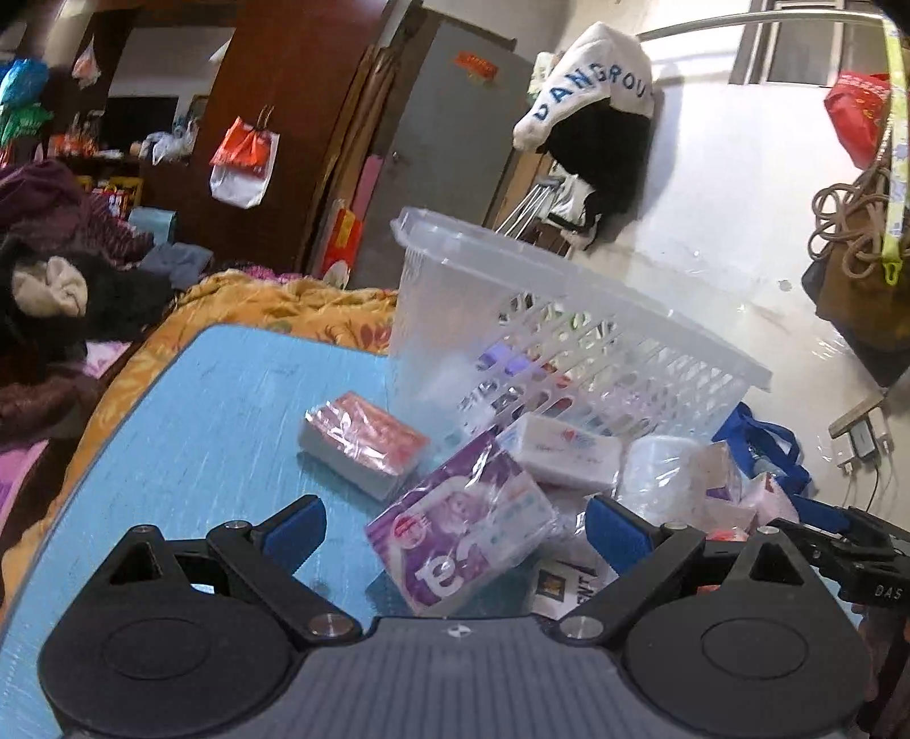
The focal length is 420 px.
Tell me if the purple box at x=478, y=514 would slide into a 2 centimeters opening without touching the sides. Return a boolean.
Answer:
false
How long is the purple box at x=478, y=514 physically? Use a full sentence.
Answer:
At its longest, the purple box at x=478, y=514 measures roughly 6.2 centimeters.
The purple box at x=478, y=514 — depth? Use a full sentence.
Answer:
The purple box at x=478, y=514 has a depth from the camera of 14.4 centimeters.
